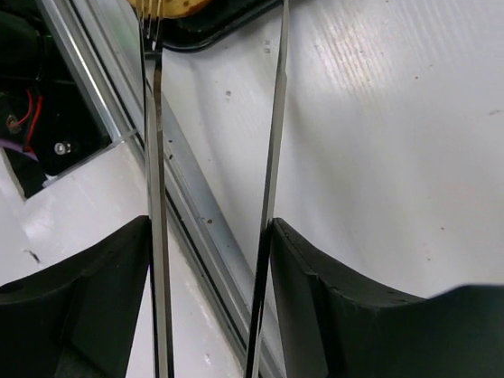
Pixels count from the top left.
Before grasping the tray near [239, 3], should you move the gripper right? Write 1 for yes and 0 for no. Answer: 1
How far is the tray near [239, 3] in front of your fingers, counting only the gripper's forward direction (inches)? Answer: about 6.2 in
